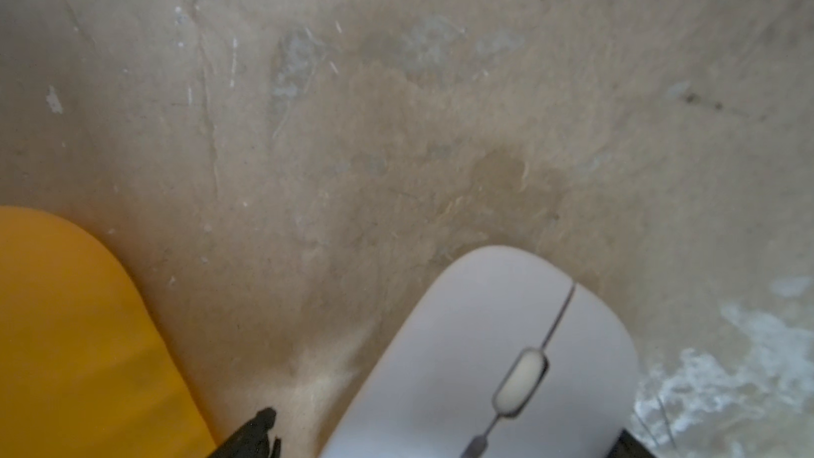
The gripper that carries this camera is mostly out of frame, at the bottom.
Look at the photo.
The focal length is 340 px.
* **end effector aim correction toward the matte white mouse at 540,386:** 3 cm to the right, 3 cm up
